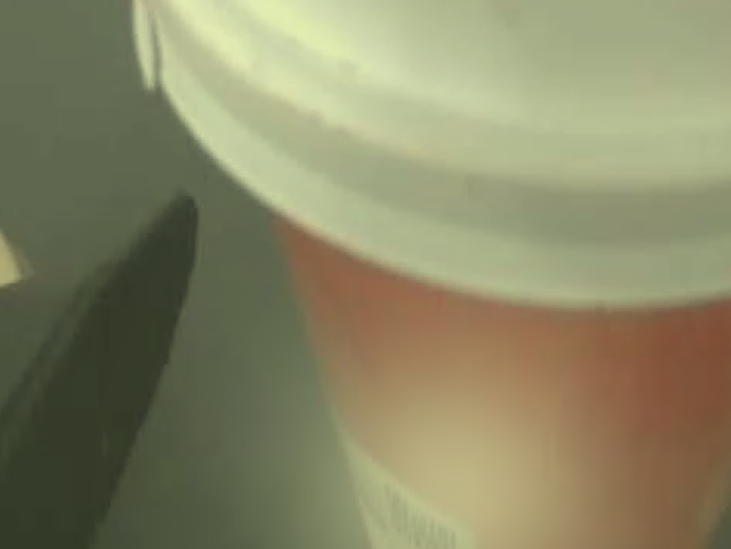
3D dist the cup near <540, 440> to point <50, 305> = 6 cm
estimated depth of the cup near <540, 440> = 7 cm
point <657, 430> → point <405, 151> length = 4 cm
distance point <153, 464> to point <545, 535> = 19 cm
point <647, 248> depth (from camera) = 5 cm
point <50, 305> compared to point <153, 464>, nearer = point <50, 305>
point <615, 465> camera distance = 8 cm
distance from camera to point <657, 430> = 7 cm
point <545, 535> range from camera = 9 cm
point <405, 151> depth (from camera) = 5 cm
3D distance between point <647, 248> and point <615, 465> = 3 cm
